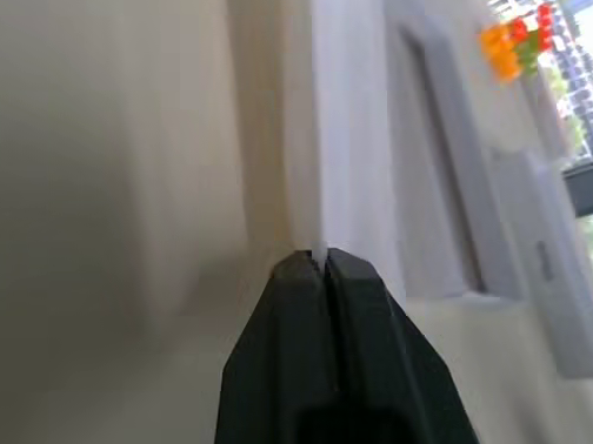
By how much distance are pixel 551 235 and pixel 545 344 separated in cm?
8.3

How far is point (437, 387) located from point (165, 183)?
6.3cm

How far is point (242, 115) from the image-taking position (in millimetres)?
116

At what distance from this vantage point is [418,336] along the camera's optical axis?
0.227 ft

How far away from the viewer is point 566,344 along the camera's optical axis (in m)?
0.344

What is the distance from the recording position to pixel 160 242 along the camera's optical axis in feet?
0.291

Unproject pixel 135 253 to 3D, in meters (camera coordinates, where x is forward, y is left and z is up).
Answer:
(0.084, 0.029, -0.006)

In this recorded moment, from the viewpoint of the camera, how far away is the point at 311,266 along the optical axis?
0.083 m

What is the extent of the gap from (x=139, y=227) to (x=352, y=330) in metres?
0.044

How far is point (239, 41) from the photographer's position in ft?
0.398

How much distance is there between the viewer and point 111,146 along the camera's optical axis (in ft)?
0.282

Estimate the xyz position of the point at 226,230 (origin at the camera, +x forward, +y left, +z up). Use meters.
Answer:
(0.102, 0.016, -0.002)

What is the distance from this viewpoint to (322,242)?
0.098 m

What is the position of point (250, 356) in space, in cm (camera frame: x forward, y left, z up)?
(6.5, 0.7, -1.9)

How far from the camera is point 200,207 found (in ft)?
0.324

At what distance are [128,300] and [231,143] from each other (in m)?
0.047
